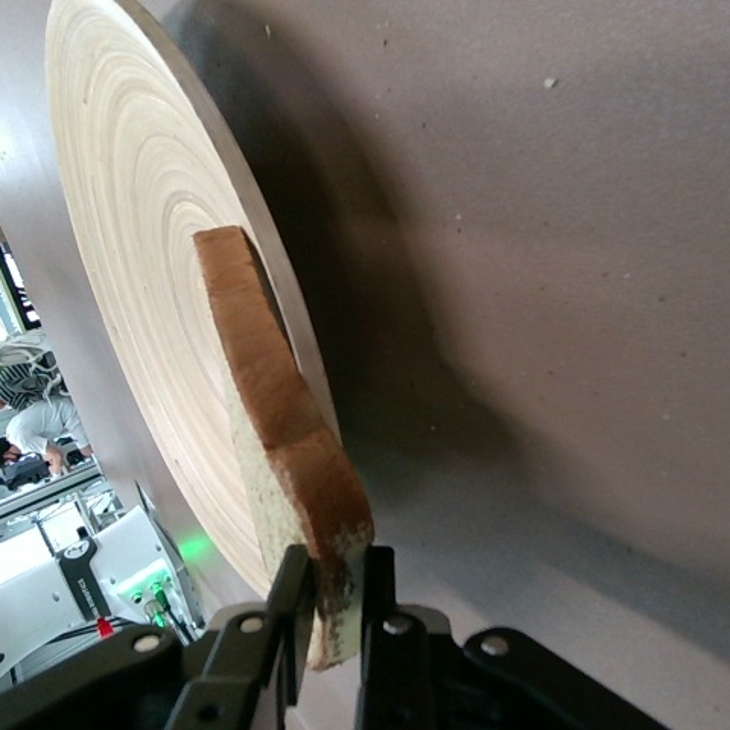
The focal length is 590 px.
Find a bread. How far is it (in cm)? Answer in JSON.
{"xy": [307, 498], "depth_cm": 14.0}
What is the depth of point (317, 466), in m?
0.143
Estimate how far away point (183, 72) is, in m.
0.174
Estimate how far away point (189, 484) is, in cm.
37.4
